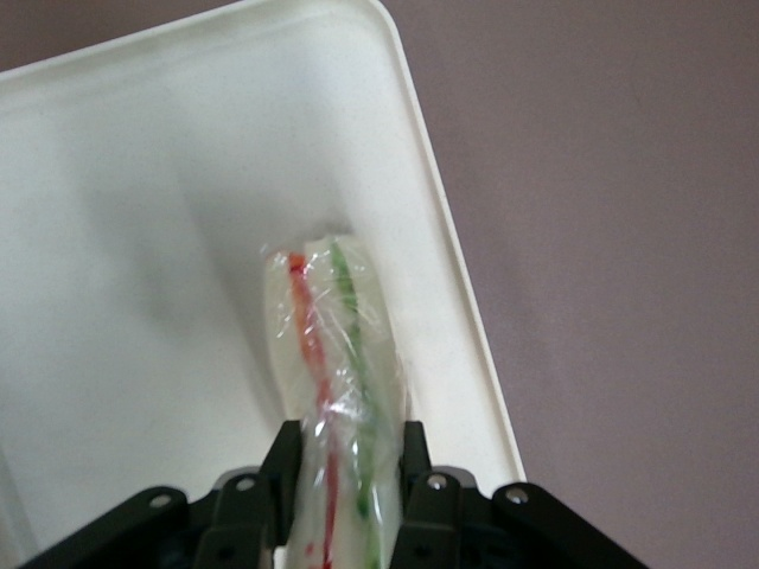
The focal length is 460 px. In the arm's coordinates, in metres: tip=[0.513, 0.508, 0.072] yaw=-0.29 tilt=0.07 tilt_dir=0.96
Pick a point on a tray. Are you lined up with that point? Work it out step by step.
Tray: pixel (144, 213)
Where the gripper would land: (356, 442)
Gap right in the image ≈ -0.106 m
Gap up in the image ≈ 0.085 m
Image right, in the arm's axes = (cos(yaw), sin(yaw)) = (cos(-0.29), sin(-0.29)) = (0.958, -0.286)
Image up, in the arm's axes = (-sin(yaw), cos(yaw)) = (0.286, 0.958)
Move = gap right * image right + gap up * image up = -0.106 * (0.958, -0.286) + 0.085 * (0.286, 0.958) = (-0.077, 0.112) m
New position = tip + move = (0.513, 0.508) + (-0.077, 0.112) = (0.436, 0.620) m
Length of the move = sqrt((-0.077)^2 + 0.112^2) = 0.136 m
Lined up (within 0.02 m)? 0.136 >= 0.02, so no
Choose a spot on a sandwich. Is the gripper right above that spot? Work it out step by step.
Sandwich: pixel (335, 369)
Where the gripper would land: (356, 442)
Gap right in the image ≈ -0.007 m
Gap up in the image ≈ 0.025 m
Image right, in the arm's axes = (cos(yaw), sin(yaw)) = (cos(-0.29), sin(-0.29)) = (0.958, -0.286)
Image up, in the arm's axes = (-sin(yaw), cos(yaw)) = (0.286, 0.958)
Move = gap right * image right + gap up * image up = -0.007 * (0.958, -0.286) + 0.025 * (0.286, 0.958) = (0.000, 0.026) m
New position = tip + move = (0.513, 0.508) + (0.000, 0.026) = (0.513, 0.534) m
Length of the move = sqrt(0.000^2 + 0.026^2) = 0.026 m
Lined up (within 0.02 m)? 0.026 >= 0.02, so no
